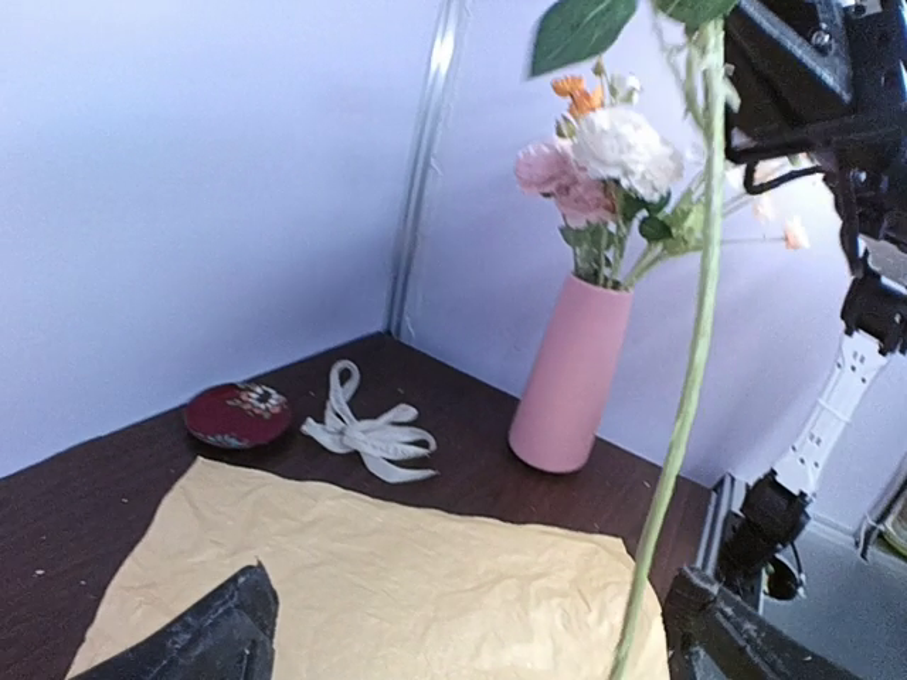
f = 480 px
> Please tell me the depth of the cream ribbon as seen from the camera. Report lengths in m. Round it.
~0.64 m.
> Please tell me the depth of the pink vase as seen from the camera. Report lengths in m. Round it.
~0.60 m.
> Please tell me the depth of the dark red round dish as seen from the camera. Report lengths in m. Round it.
~0.62 m.
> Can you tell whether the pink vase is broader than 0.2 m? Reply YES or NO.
NO.
